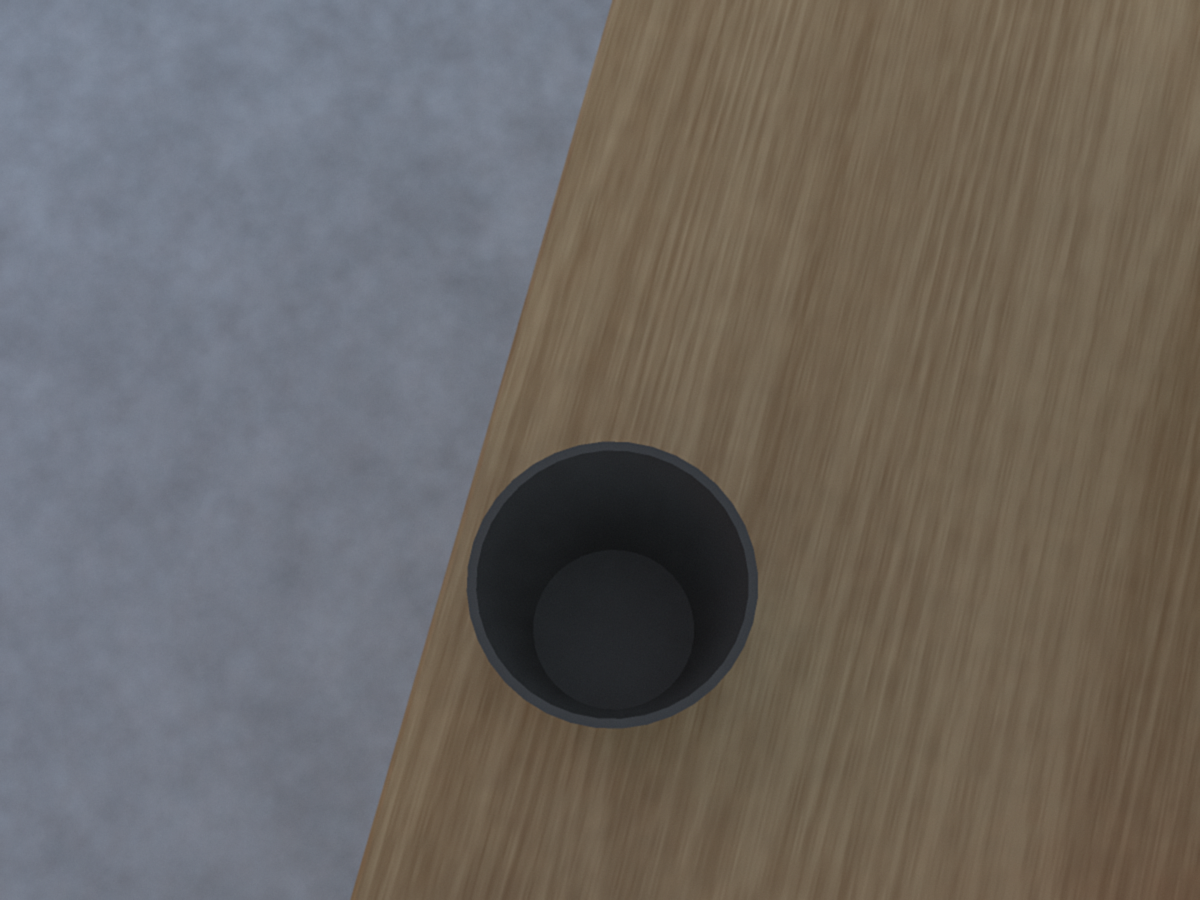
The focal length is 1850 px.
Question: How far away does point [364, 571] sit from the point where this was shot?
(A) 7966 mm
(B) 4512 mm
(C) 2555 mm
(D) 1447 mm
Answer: (D)

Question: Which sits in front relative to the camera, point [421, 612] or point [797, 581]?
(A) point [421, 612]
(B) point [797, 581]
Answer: (B)

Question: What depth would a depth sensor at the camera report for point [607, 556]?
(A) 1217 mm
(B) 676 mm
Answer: (B)

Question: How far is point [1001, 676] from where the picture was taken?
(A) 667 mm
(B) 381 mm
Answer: (A)

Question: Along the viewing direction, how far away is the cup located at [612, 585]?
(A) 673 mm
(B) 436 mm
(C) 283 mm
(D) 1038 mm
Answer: (A)

